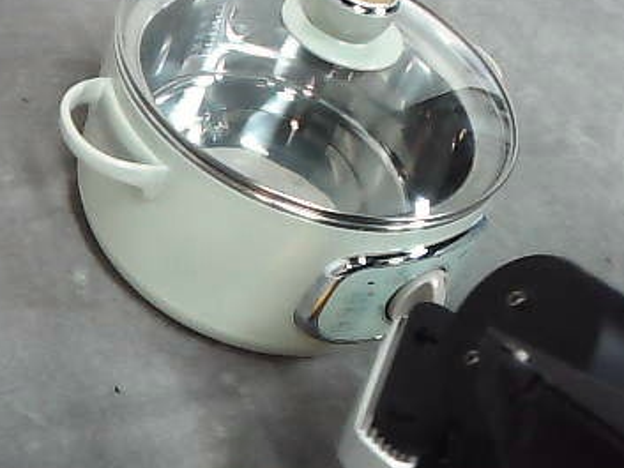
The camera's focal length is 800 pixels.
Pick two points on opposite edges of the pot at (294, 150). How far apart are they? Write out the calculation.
True size ≈ 21.3 cm
Opposite edges: (113, 46), (460, 257)
Size in pixels = √((460 - 113)² + (257 - 46)²) = 406 px
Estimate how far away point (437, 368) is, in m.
0.29
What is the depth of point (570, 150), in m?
0.71
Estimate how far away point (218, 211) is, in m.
0.39
